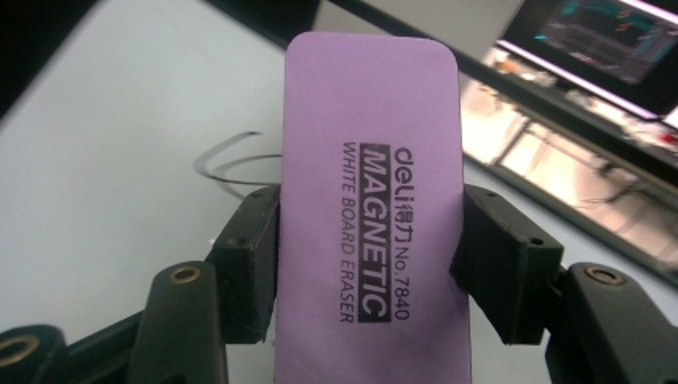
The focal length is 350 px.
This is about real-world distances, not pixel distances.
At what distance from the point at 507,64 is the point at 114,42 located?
1598mm

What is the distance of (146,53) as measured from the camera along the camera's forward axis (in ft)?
0.52

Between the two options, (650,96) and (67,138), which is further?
(650,96)

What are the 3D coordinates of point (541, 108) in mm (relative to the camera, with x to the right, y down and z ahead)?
(484, -199, 825)

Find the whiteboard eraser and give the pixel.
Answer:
[371, 192]

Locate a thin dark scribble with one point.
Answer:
(227, 164)

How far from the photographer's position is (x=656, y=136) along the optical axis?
1.29 metres

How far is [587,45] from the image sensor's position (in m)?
1.30

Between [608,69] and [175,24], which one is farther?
[608,69]

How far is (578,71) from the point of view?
53.30 inches

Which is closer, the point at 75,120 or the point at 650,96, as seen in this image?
the point at 75,120

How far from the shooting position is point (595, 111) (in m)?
1.37

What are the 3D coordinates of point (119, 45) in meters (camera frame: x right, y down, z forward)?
(-0.102, -0.068, 0.160)

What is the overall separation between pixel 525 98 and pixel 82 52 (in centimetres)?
89.4

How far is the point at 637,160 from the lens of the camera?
77.5 centimetres

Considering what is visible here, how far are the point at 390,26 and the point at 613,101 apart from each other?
99.4cm

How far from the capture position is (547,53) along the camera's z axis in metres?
1.38

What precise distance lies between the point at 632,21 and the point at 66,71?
166.1cm

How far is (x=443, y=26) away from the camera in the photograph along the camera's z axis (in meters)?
1.45
